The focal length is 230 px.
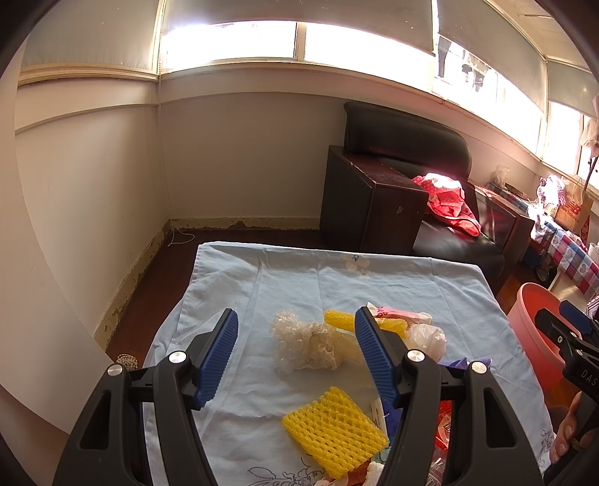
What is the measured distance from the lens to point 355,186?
723 mm

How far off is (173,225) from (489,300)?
1.56 metres

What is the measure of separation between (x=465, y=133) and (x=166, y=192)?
1.96 metres

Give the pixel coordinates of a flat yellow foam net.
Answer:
[333, 426]

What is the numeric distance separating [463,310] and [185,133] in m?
1.35

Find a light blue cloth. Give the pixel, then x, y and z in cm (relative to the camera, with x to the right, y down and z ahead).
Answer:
(285, 284), at (-1.7, 4.3, 32.4)

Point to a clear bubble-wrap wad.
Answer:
[303,342]

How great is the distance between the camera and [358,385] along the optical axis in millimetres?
204

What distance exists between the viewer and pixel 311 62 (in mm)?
895

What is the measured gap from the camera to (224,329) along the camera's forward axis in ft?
0.32

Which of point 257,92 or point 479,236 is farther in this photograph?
point 257,92

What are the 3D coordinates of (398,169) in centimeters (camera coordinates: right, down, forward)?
(48.3, -40.3, 97.2)

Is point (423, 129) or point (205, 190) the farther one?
point (205, 190)

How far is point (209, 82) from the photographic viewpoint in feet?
2.81

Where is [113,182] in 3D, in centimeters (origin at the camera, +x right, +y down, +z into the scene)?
(-77.2, -30.3, 70.8)

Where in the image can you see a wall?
[86,206]

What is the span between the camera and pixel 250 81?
2.909 ft

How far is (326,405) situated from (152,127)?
1.36 m

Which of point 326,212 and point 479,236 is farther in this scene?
point 326,212

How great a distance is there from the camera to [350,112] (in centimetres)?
95.9

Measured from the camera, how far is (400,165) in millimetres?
981
